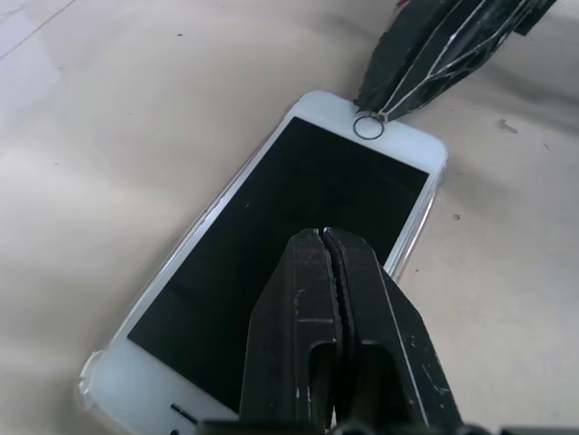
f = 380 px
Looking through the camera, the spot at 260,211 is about 12.2 centimeters away.
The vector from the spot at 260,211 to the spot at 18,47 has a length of 14.1 centimeters.
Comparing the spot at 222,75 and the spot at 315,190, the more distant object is the spot at 222,75.
